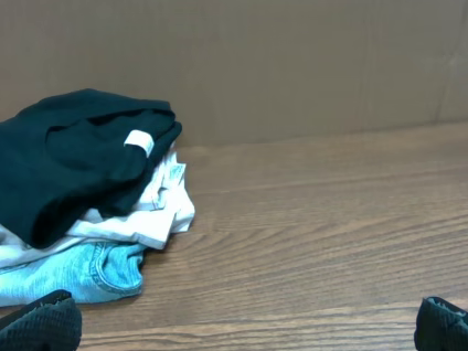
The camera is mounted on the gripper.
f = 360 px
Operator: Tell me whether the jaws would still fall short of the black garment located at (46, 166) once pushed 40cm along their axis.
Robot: nope
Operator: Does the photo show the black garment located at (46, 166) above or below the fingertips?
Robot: above
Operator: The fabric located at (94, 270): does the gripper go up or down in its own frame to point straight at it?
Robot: down
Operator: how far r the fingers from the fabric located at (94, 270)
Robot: 26.0cm
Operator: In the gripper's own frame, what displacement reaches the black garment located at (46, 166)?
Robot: left: 19.5cm, down: 6.4cm, forward: 24.6cm
